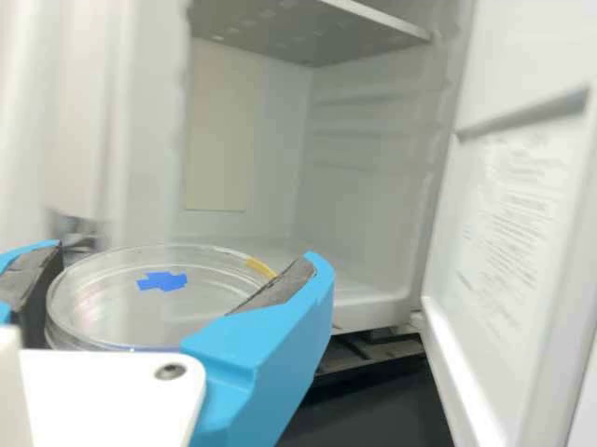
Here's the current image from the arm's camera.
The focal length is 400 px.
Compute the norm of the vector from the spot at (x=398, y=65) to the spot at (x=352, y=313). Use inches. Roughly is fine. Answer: 11 inches.
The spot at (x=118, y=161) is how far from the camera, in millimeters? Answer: 276 millimeters.
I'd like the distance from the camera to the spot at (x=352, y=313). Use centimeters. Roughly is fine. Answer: 42 centimeters.
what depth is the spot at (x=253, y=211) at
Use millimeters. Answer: 637 millimeters.
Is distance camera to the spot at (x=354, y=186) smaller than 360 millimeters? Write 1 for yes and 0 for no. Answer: 0
